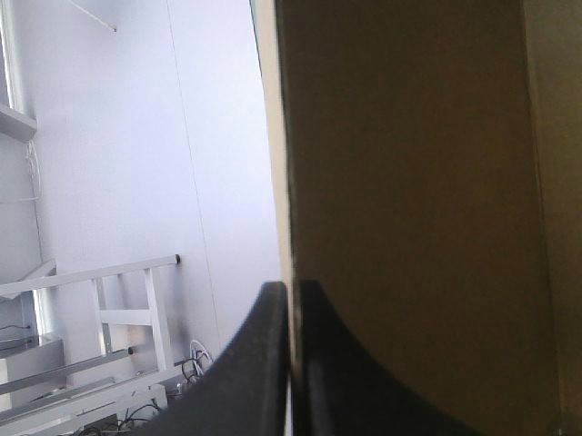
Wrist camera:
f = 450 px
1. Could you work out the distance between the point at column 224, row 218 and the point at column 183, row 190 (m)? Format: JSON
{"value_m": 0.397}
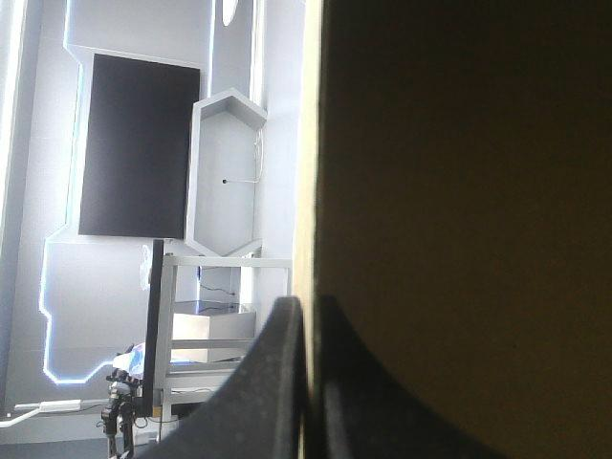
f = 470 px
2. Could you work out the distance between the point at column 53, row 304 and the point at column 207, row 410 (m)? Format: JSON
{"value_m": 4.659}
